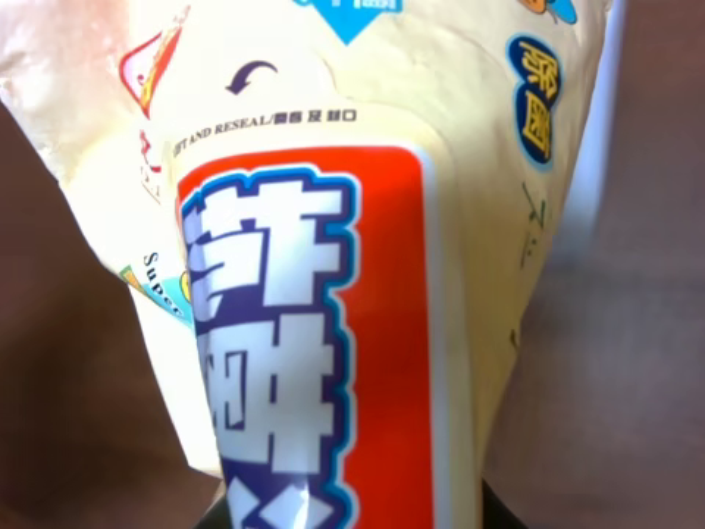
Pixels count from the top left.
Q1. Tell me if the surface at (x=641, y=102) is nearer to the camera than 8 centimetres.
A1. No.

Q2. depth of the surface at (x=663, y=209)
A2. ~19.5 centimetres.

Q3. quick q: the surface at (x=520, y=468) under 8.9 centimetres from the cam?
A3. No.

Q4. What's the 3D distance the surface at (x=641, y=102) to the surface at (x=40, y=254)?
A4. ~36.0 centimetres.

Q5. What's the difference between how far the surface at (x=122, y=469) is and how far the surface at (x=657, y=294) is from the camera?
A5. ~7.9 centimetres.

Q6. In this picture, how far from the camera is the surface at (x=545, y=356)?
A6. ~20.2 centimetres.

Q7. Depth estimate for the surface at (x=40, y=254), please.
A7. ~32.0 centimetres.

